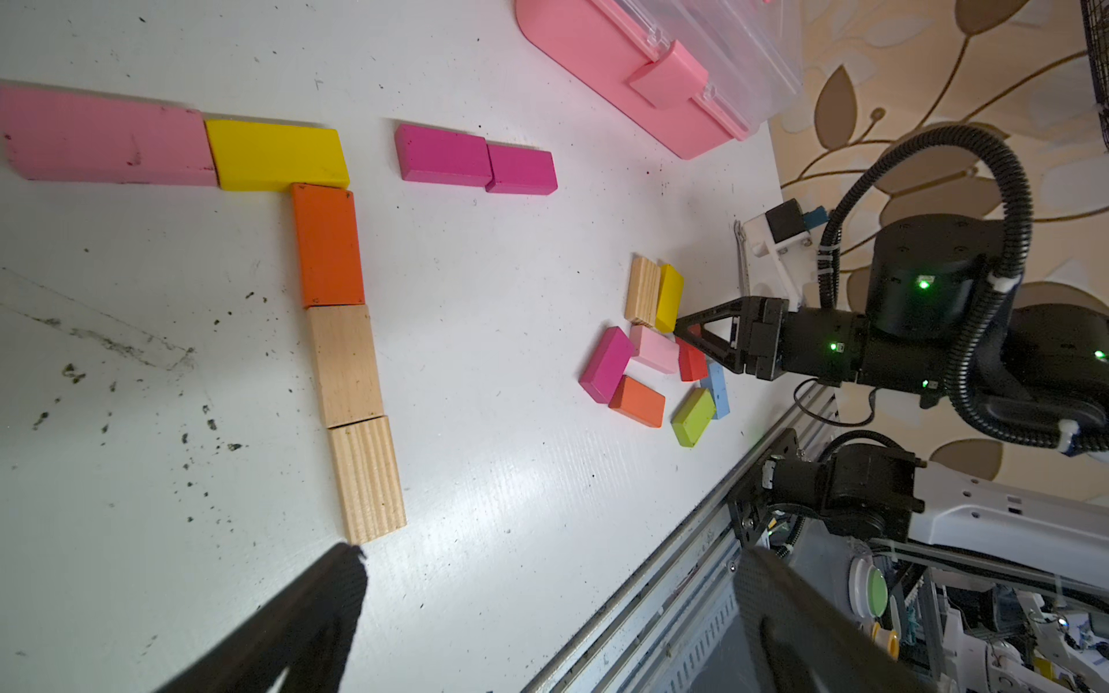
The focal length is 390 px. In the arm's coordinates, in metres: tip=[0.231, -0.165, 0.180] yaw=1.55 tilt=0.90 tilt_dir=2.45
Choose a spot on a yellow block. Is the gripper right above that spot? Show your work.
Yellow block: pixel (267, 157)
Spot straight below the gripper: (380, 487)
Gap right in the picture ≈ -0.068 m
Gap up in the picture ≈ 0.155 m
Picture right, in the arm's axes = (cos(yaw), sin(yaw)) = (cos(1.55), sin(1.55)) = (0.021, 1.000)
Picture up, in the arm's axes = (-sin(yaw), cos(yaw)) = (-1.000, 0.021)
Move = gap right × picture right + gap up × picture up = -0.068 × (0.021, 1.000) + 0.155 × (-1.000, 0.021) = (-0.156, -0.065) m
Goal = tip + move = (0.231, -0.165) + (-0.156, -0.065) = (0.075, -0.230) m
Length of the move = √((-0.156)² + (-0.065)²) = 0.169 m
Lined up (within 0.02 m)? 0.169 ≥ 0.02, so no
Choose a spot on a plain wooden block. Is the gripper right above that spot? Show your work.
Plain wooden block: pixel (348, 386)
Spot straight below the gripper: (380, 487)
Gap right in the picture ≈ -0.020 m
Gap up in the picture ≈ 0.051 m
Picture right, in the arm's axes = (cos(yaw), sin(yaw)) = (cos(1.55), sin(1.55)) = (0.021, 1.000)
Picture up, in the arm's axes = (-sin(yaw), cos(yaw)) = (-1.000, 0.021)
Move = gap right × picture right + gap up × picture up = -0.020 × (0.021, 1.000) + 0.051 × (-1.000, 0.021) = (-0.051, -0.019) m
Goal = tip + move = (0.231, -0.165) + (-0.051, -0.019) = (0.180, -0.184) m
Length of the move = √((-0.051)² + (-0.019)²) = 0.054 m
Lined up (within 0.02 m)? 0.054 ≥ 0.02, so no
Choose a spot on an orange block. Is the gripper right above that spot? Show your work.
Orange block: pixel (329, 256)
Spot straight below the gripper: (380, 487)
Gap right in the picture ≈ -0.036 m
Gap up in the picture ≈ 0.114 m
Picture right, in the arm's axes = (cos(yaw), sin(yaw)) = (cos(1.55), sin(1.55)) = (0.021, 1.000)
Picture up, in the arm's axes = (-sin(yaw), cos(yaw)) = (-1.000, 0.021)
Move = gap right × picture right + gap up × picture up = -0.036 × (0.021, 1.000) + 0.114 × (-1.000, 0.021) = (-0.115, -0.034) m
Goal = tip + move = (0.231, -0.165) + (-0.115, -0.034) = (0.116, -0.199) m
Length of the move = √((-0.115)² + (-0.034)²) = 0.120 m
Lined up (within 0.02 m)? 0.120 ≥ 0.02, so no
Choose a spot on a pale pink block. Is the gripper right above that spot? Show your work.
Pale pink block: pixel (94, 131)
Spot straight below the gripper: (380, 487)
Gap right in the picture ≈ -0.124 m
Gap up in the picture ≈ 0.142 m
Picture right, in the arm's axes = (cos(yaw), sin(yaw)) = (cos(1.55), sin(1.55)) = (0.021, 1.000)
Picture up, in the arm's axes = (-sin(yaw), cos(yaw)) = (-1.000, 0.021)
Move = gap right × picture right + gap up × picture up = -0.124 × (0.021, 1.000) + 0.142 × (-1.000, 0.021) = (-0.145, -0.121) m
Goal = tip + move = (0.231, -0.165) + (-0.145, -0.121) = (0.086, -0.286) m
Length of the move = √((-0.145)² + (-0.121)²) = 0.189 m
Lined up (within 0.02 m)? 0.189 ≥ 0.02, so no
